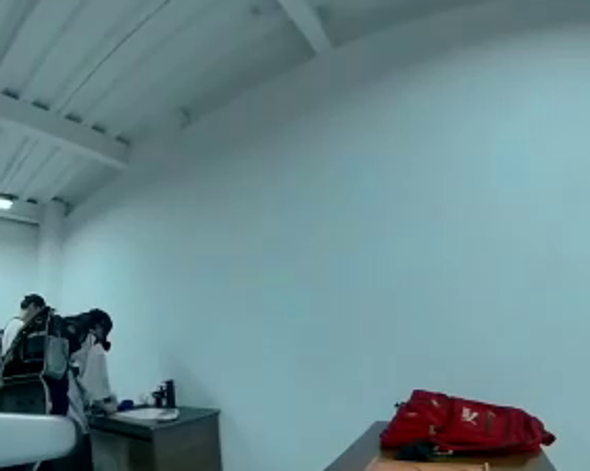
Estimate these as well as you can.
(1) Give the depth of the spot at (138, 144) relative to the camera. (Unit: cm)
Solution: 271.1
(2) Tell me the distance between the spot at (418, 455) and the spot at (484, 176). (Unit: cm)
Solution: 115.7
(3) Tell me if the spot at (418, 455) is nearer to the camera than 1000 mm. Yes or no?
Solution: yes
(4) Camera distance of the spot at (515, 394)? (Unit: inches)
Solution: 39.1
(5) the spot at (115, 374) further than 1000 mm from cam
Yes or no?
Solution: yes
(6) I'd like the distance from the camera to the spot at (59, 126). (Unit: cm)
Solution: 218.2
